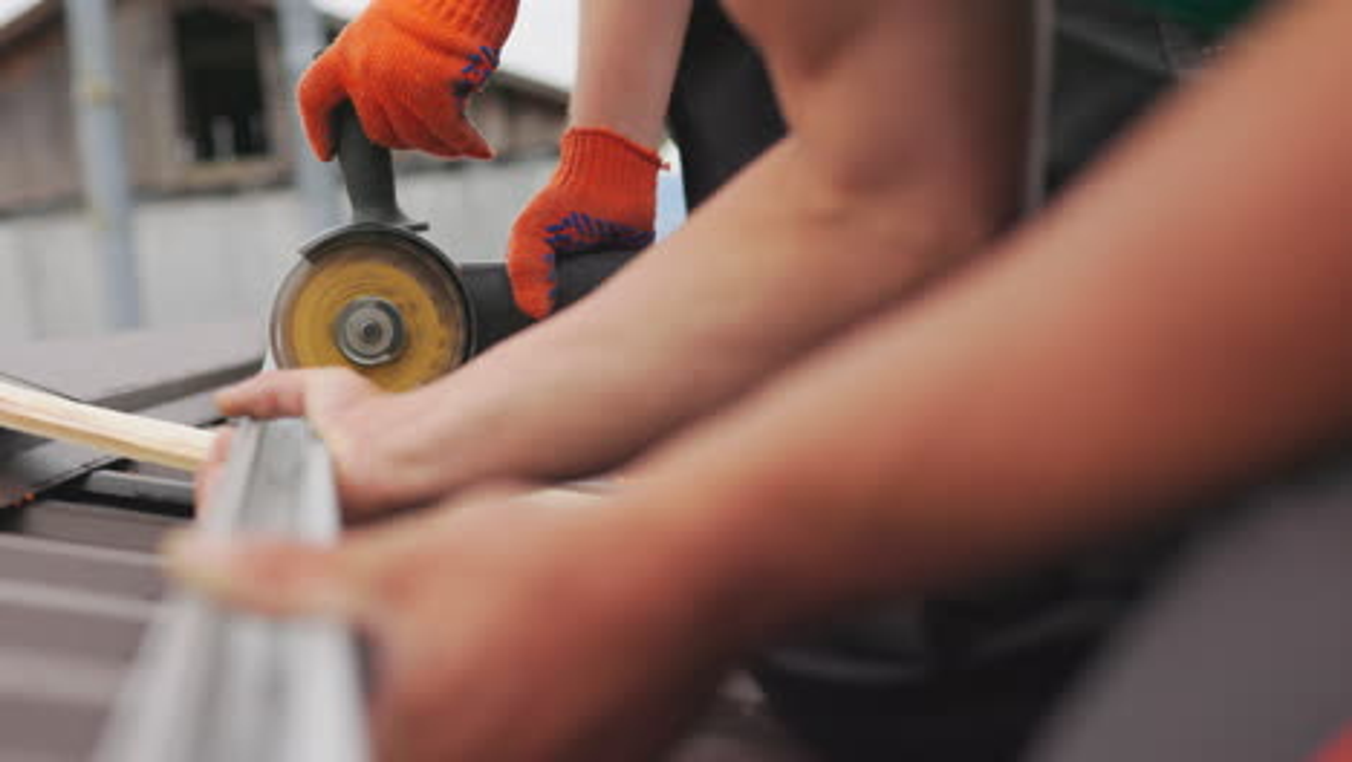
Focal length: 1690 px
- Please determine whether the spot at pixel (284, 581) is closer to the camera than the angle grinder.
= Yes
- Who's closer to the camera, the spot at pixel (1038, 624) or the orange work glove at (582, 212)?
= spot at pixel (1038, 624)
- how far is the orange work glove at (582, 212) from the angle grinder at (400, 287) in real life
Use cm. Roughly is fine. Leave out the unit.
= 13
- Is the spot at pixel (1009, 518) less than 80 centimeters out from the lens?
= Yes
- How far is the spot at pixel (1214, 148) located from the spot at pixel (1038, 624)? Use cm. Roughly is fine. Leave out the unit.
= 22
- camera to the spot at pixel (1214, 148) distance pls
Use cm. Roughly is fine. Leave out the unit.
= 49
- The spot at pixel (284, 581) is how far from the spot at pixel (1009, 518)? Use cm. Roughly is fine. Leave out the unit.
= 21
